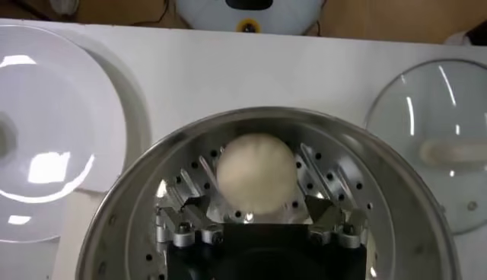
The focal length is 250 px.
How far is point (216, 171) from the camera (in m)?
0.233
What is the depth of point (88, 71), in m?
0.371
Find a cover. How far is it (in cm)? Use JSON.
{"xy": [434, 144], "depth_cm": 37.8}
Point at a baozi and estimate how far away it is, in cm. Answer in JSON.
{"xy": [256, 174], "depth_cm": 20.9}
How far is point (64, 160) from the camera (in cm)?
39.2
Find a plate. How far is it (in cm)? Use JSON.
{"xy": [69, 153], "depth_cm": 39.2}
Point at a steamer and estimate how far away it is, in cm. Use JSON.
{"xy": [136, 220], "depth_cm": 24.5}
